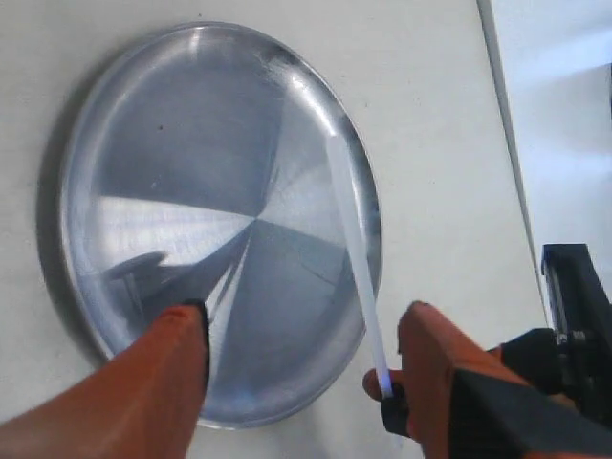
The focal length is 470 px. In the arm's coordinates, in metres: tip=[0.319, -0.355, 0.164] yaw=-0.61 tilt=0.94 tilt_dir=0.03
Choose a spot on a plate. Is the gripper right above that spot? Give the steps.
Plate: at (198, 195)
Where the gripper would land: (55, 307)
Gap right in the picture ≈ 0.078 m
Gap up in the picture ≈ 0.065 m
Picture right, in the arm's axes = (cos(yaw), sin(yaw)) = (cos(-0.61), sin(-0.61)) = (0.820, -0.573)
Picture up, in the arm's axes = (-sin(yaw), cos(yaw)) = (0.573, 0.820)
Move = gap right · picture right + gap up · picture up = 0.078 · (0.820, -0.573) + 0.065 · (0.573, 0.820) = (0.101, 0.009) m
Target = tip + move = (0.319, -0.355) + (0.101, 0.009) = (0.420, -0.346) m
Length of the move = √(0.101² + 0.009²) = 0.101 m
Lined up (within 0.02 m)? 0.101 ≥ 0.02, so no
